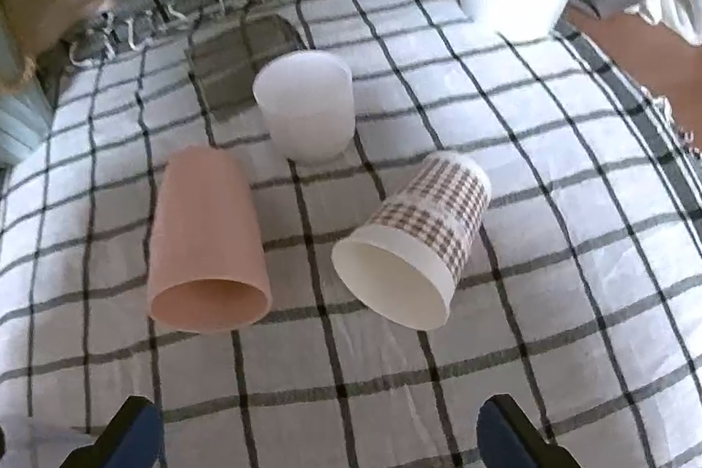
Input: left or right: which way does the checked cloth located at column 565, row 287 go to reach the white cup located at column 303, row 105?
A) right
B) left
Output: B) left
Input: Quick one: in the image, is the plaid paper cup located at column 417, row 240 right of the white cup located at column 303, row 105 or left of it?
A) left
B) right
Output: B) right
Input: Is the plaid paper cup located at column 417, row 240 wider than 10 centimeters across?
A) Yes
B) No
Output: B) No
